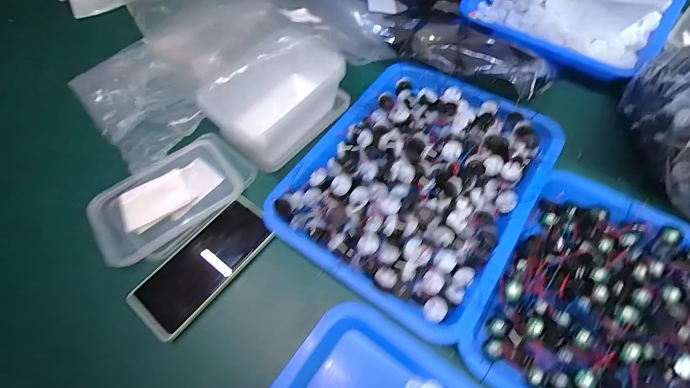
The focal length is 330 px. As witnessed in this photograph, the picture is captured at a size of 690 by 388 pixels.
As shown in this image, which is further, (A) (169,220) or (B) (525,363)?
(A) (169,220)

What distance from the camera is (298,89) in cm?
49.6

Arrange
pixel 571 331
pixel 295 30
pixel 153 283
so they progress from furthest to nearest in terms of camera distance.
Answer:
pixel 295 30 > pixel 153 283 > pixel 571 331

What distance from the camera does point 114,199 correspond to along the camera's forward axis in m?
0.41

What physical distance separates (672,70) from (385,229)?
409 millimetres

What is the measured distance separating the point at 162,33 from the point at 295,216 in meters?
0.34

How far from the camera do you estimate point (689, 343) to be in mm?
290

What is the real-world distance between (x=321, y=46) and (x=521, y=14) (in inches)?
13.66

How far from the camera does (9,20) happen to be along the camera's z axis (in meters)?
0.40

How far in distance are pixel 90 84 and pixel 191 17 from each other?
165 millimetres

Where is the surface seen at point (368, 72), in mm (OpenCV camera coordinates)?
(38, -193, 527)

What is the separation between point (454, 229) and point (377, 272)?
95 mm

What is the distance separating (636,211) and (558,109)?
171mm

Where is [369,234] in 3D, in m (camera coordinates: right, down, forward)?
(0.026, 0.043, 0.360)

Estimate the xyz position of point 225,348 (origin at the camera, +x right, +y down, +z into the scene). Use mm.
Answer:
(-175, 225, 487)

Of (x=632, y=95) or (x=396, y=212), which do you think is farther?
(x=632, y=95)

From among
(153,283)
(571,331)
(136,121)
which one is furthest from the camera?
(136,121)

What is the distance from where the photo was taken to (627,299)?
1.065 feet

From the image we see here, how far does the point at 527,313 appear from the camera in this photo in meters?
0.33

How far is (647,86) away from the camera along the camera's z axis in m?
0.43

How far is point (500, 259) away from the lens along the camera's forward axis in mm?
347

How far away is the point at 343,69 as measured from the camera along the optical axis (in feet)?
1.41

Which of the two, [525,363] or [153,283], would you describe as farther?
[153,283]
